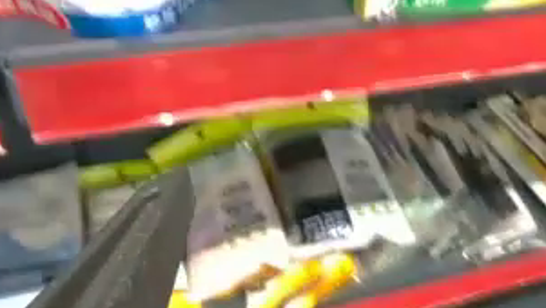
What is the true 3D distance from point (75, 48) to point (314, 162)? 43.7 cm.
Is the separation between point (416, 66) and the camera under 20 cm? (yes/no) No.
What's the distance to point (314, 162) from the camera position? 74.4 cm.
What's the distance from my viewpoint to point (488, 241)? 78.5 cm.
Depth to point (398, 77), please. 39.5 cm.
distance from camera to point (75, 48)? 34.1 cm.
